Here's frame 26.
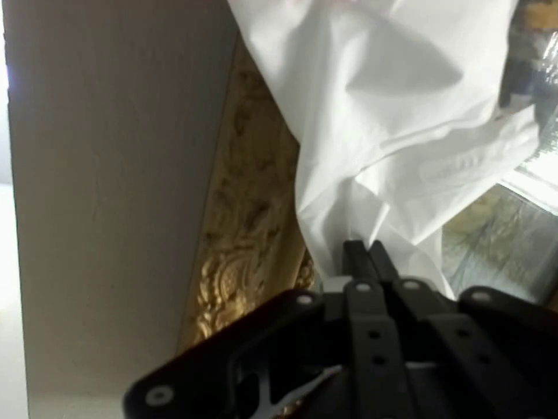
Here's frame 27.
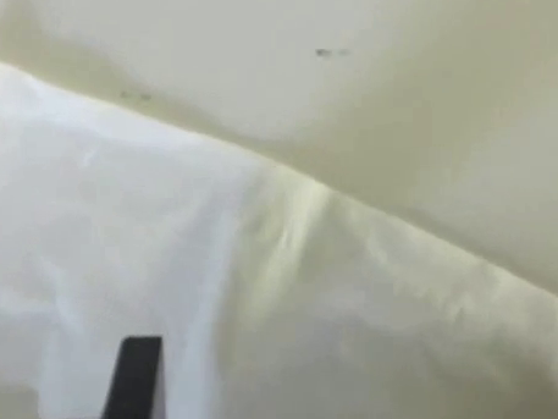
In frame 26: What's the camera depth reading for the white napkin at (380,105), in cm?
16.2 centimetres
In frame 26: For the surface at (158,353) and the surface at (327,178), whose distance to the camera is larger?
the surface at (158,353)
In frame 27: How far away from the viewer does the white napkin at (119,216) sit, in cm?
16.9 centimetres
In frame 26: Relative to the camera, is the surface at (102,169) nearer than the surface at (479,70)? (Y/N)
N
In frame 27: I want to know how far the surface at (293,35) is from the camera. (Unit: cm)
16.6 centimetres
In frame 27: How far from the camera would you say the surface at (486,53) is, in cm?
16.6 centimetres
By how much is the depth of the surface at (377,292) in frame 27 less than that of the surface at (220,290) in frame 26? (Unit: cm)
7.1 centimetres
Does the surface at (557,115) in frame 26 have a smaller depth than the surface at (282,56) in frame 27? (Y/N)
N
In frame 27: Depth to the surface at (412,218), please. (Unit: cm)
16.9 centimetres
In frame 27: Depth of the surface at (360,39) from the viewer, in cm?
16.6 centimetres
